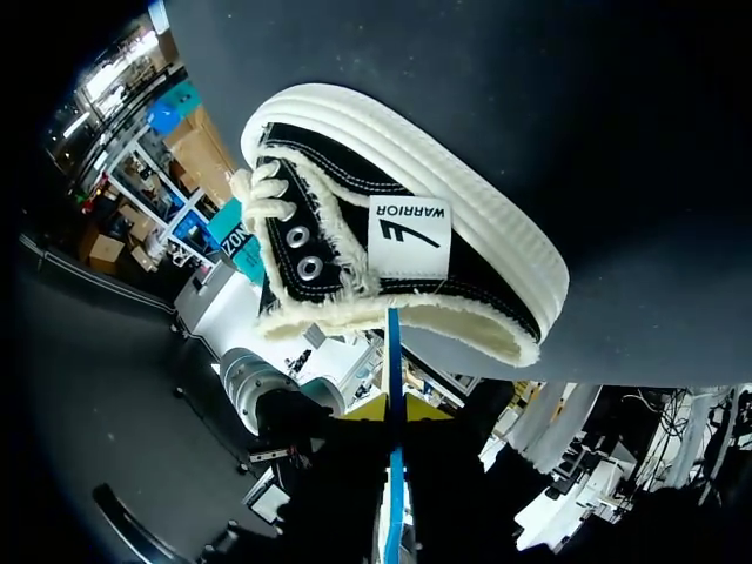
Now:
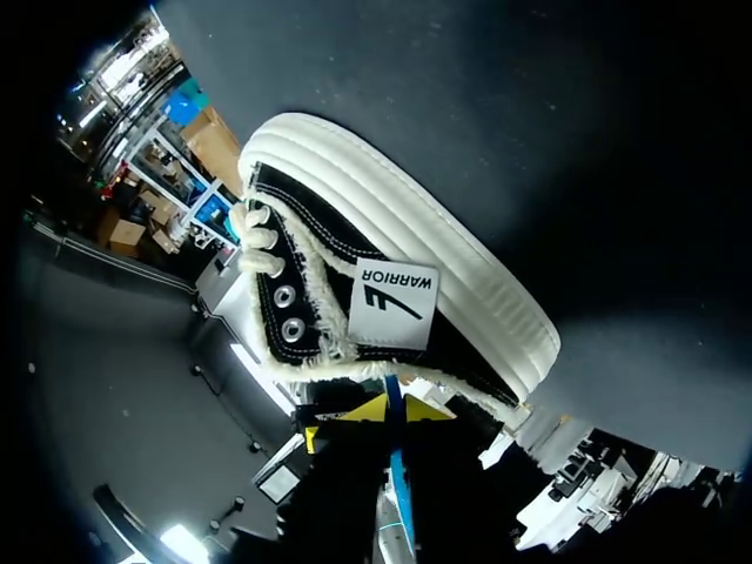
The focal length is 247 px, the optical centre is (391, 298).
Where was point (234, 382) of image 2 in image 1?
[217, 405]
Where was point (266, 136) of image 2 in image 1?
[278, 102]
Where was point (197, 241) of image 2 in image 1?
[175, 259]
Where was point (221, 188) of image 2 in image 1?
[199, 202]
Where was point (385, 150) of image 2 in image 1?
[397, 107]
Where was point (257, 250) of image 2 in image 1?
[266, 199]
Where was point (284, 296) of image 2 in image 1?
[298, 236]
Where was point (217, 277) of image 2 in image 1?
[196, 296]
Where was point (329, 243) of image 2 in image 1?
[345, 181]
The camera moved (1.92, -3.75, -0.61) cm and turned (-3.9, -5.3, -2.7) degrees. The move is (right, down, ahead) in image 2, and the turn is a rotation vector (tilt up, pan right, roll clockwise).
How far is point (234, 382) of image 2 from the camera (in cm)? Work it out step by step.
Match in image 1: (217, 405)
Lens distortion: too large to triangulate
Estimated depth ≈ 253.4 cm
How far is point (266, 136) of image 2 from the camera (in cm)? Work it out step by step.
Match in image 1: (278, 102)
Lens distortion: too large to triangulate
Estimated depth ≈ 11.0 cm
